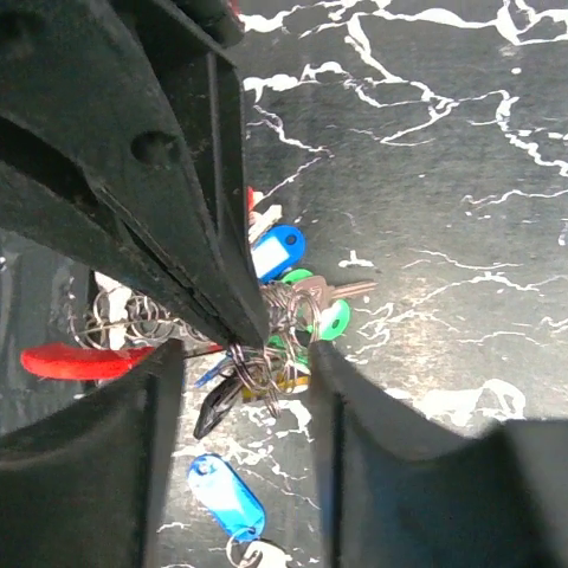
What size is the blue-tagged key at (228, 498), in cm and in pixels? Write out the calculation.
Actual span ~ 5.0 cm
Opposite edges: (194, 460), (259, 534)
Apparent span = sqrt((259 - 194)**2 + (534 - 460)**2) = 98 px
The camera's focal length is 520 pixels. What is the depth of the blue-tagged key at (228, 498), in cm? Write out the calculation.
Depth = focal length * actual span / apparent span = 520 * 5.0 / 98 = 26.5 cm
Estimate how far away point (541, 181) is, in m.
0.25
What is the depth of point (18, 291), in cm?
28.1
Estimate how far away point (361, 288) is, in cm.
25.7
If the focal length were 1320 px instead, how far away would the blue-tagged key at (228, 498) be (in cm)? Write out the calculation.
Depth = focal length * actual span / apparent span = 1320 * 5.0 / 98 = 67.3 cm
